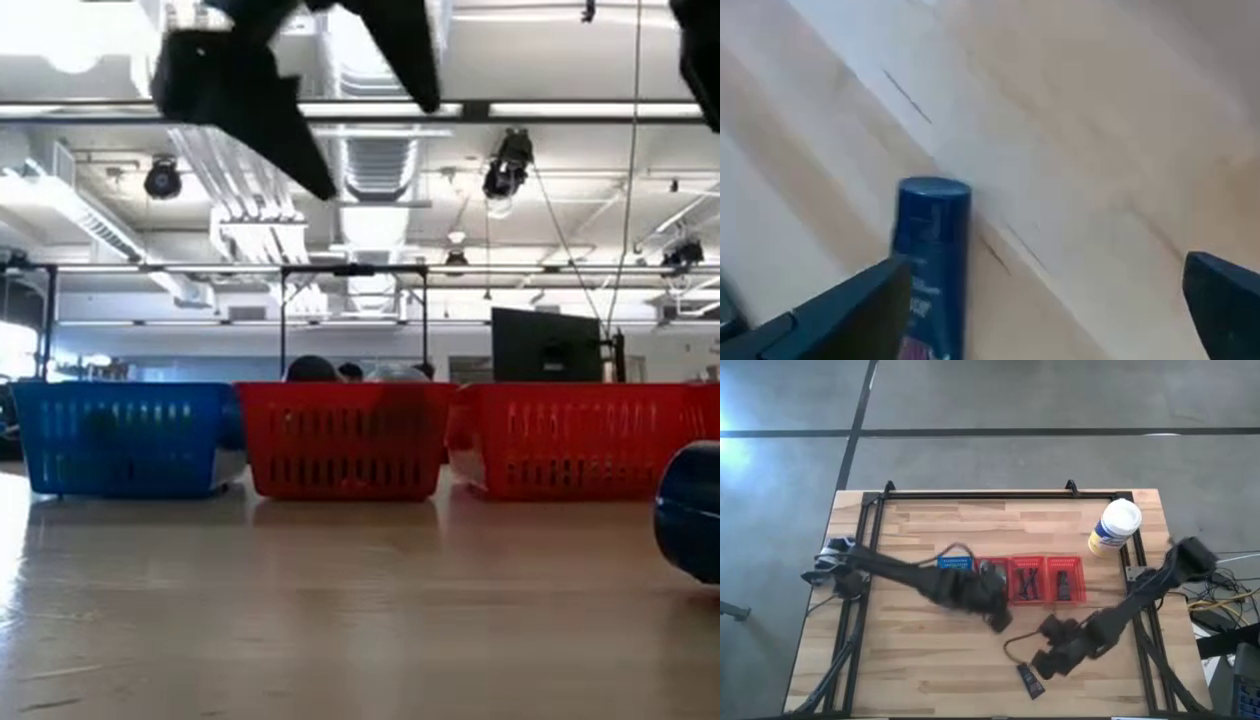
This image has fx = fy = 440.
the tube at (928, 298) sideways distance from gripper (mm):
left by 45
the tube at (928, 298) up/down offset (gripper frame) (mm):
down by 40
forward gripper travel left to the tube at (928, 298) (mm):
54
